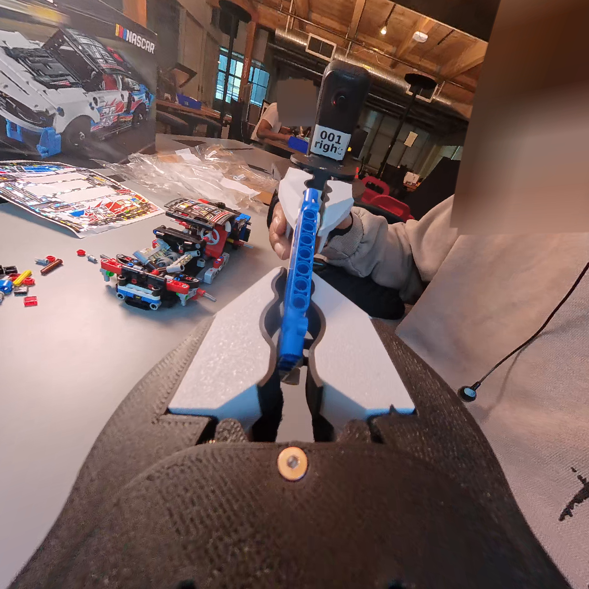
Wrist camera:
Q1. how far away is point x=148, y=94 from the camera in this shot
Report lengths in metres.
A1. Its depth is about 0.551 m.

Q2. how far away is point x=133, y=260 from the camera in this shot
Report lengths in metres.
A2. Its depth is about 0.256 m.

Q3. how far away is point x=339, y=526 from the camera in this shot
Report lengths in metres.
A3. Its depth is about 0.042 m.

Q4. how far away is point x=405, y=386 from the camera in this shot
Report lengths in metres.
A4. Its depth is about 0.070 m.

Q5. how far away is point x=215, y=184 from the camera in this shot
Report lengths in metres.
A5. Its depth is about 0.496 m.

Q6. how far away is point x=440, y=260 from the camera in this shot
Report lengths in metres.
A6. Its depth is about 0.351 m.

